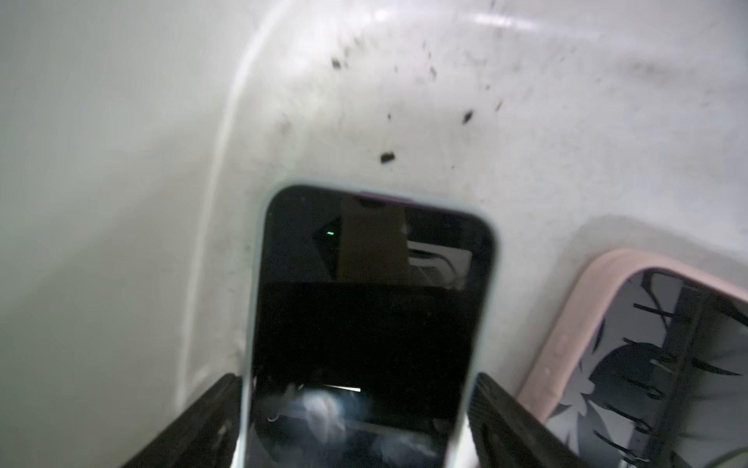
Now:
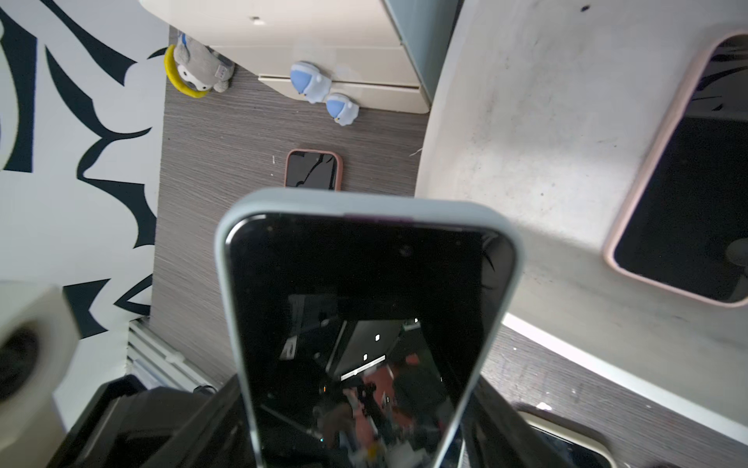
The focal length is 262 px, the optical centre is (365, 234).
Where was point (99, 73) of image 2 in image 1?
out of view
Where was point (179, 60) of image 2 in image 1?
out of view
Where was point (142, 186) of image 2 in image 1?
out of view
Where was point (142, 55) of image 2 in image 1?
out of view
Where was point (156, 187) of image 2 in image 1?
out of view
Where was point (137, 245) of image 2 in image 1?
out of view
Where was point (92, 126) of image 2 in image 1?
out of view
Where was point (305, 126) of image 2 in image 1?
out of view
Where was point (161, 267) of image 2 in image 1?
out of view
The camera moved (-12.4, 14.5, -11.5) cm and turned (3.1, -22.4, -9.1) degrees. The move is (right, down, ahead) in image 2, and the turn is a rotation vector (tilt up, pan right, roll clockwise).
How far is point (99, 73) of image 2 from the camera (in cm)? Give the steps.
Match in image 1: out of view, so can't triangulate
Depth ≈ 36.6 cm
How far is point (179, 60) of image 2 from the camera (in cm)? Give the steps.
Match in image 1: out of view, so can't triangulate
Depth ≈ 30.1 cm
